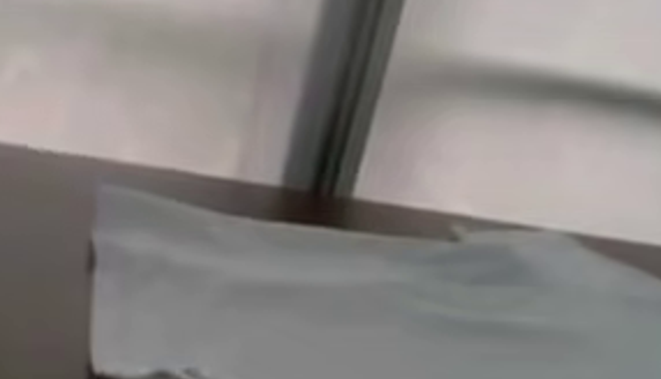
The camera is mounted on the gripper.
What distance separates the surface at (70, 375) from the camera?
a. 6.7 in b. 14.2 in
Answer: b
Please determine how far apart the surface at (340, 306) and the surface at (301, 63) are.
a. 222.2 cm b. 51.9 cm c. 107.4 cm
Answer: b
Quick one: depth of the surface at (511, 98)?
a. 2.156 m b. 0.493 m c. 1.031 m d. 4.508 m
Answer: c
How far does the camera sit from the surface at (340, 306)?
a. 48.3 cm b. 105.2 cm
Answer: a
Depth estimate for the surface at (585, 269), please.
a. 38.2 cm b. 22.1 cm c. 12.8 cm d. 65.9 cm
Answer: d
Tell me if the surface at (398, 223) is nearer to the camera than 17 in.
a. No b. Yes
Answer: a
